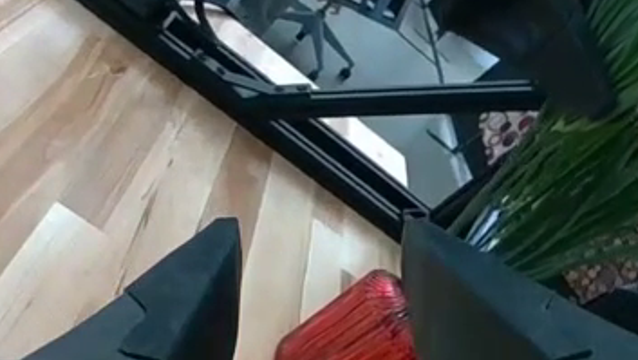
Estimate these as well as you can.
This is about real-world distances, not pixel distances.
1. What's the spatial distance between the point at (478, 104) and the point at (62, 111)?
0.332 m.
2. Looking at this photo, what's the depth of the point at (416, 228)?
0.103 m.
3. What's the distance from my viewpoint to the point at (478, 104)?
0.505 m.
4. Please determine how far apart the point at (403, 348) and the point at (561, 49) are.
0.181 m.
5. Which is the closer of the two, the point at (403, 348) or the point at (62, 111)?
The point at (403, 348).
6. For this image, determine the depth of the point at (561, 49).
0.233 m.
